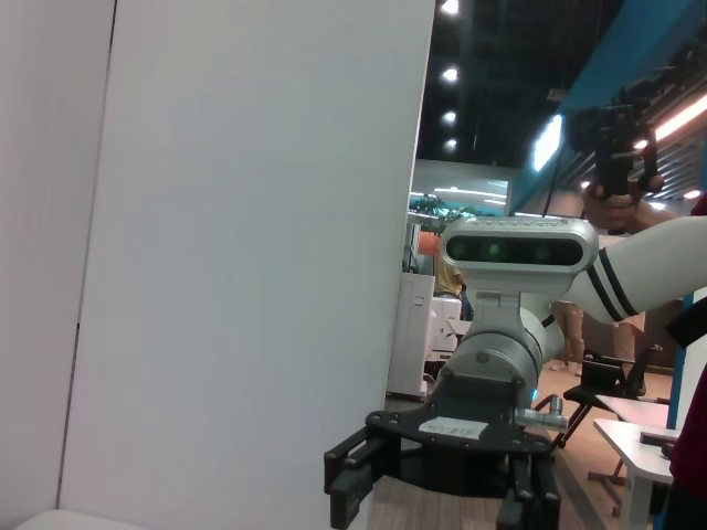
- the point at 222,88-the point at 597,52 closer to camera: The point at 222,88.
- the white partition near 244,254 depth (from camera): 80.0 cm.
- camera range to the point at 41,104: 76.6 cm.
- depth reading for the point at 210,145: 80.2 cm.
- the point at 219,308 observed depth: 81.1 cm.
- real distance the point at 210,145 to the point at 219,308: 19.6 cm.
